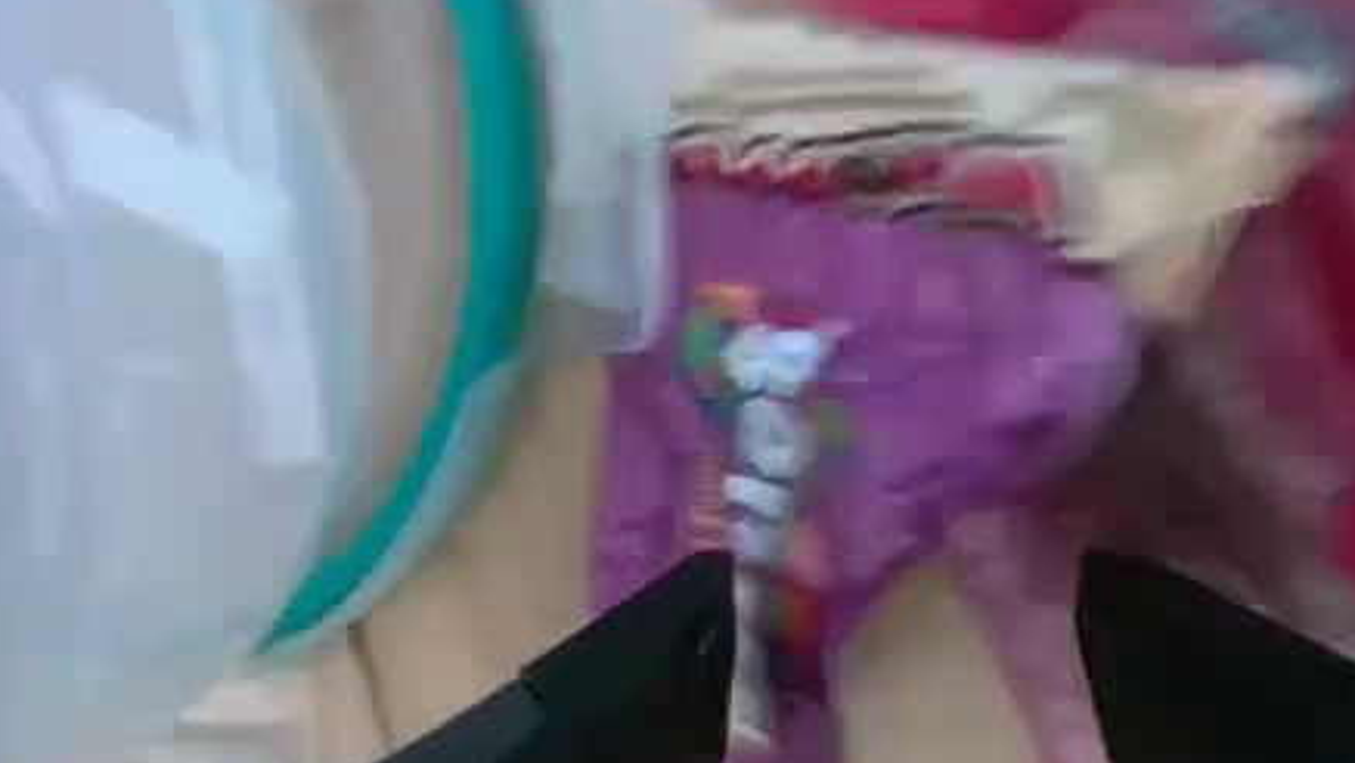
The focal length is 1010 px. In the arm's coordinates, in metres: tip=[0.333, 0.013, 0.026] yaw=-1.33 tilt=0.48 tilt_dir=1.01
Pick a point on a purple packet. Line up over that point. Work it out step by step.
Purple packet: pixel (832, 457)
Where the gripper would land: (964, 568)
Offset right in the image ≈ -0.011 m
Offset up in the image ≈ 0.015 m
Image right, in the arm's axes = (cos(yaw), sin(yaw)) = (cos(-1.33), sin(-1.33)) = (0.238, -0.971)
Image up, in the arm's axes = (-sin(yaw), cos(yaw)) = (0.971, 0.238)
Move = offset right · image right + offset up · image up = -0.011 · (0.238, -0.971) + 0.015 · (0.971, 0.238) = (0.012, 0.014) m
New position = tip + move = (0.333, 0.013) + (0.012, 0.014) = (0.345, 0.027) m
Length of the move = √(0.012² + 0.014²) = 0.018 m
Lined up before the move (within 0.02 m)? 0.018 < 0.02, so yes
